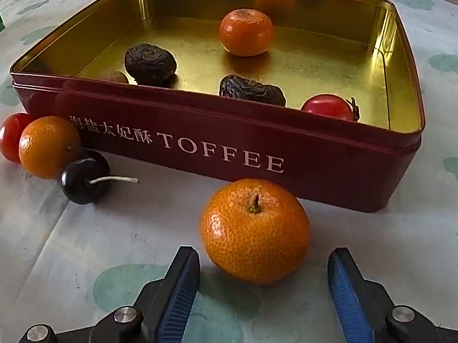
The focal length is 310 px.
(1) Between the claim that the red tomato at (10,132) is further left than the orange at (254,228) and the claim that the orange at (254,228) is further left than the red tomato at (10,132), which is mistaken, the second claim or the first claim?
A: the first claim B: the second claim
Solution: B
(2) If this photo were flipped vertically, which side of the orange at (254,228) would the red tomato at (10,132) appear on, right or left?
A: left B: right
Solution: A
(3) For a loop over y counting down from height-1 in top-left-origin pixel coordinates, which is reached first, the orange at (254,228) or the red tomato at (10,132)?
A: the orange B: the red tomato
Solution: A
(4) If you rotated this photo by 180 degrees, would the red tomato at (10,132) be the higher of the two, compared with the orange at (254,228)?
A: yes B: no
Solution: B
